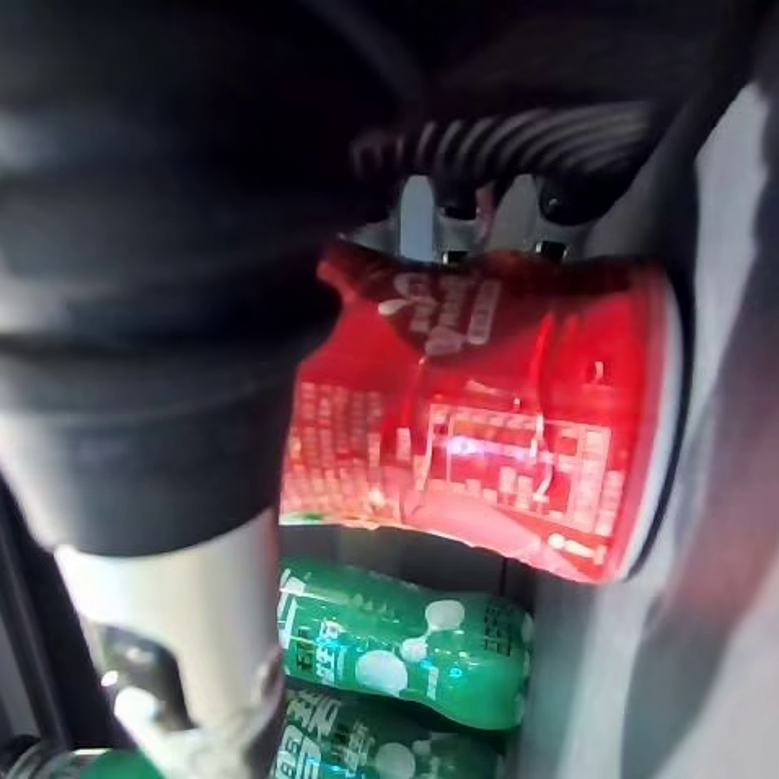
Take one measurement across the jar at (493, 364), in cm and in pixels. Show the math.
Actual size ≈ 5.8 cm
Edges: (465, 542), (512, 252)
Apparent size = √((512 - 465)² + (542 - 252)²) = 294 px
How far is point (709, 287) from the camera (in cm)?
7.3
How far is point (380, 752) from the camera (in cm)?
29.0
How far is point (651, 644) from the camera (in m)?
0.090
